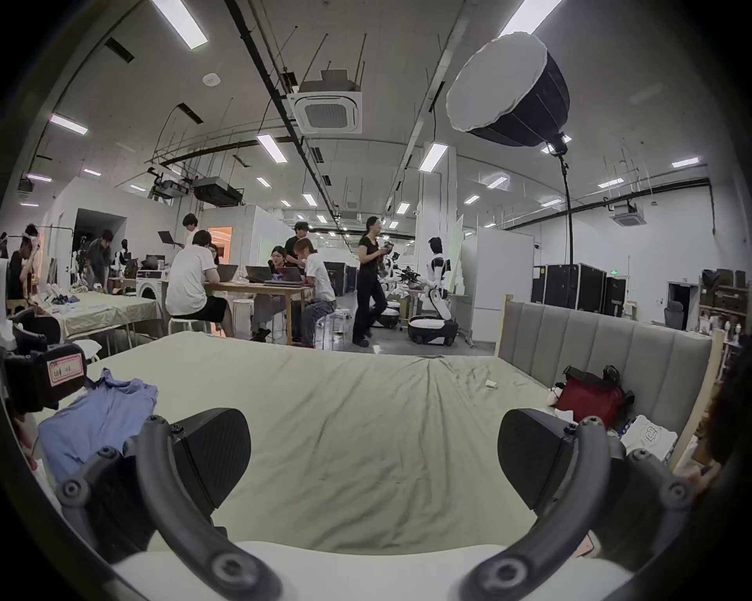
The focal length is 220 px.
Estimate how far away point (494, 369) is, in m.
0.985
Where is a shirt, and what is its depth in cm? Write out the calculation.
Position in the image: (314, 263)
Endpoints: (309, 254), (327, 301)
Size in the image = √((327 − 309)² + (301 − 254)²) = 50 px
Real size ≈ 54.7 cm
Depth = focal length × real size ÷ size in the image = 220 × 54.7 ÷ 50 = 240.7 cm
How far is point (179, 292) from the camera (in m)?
1.364
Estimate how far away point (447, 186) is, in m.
5.650
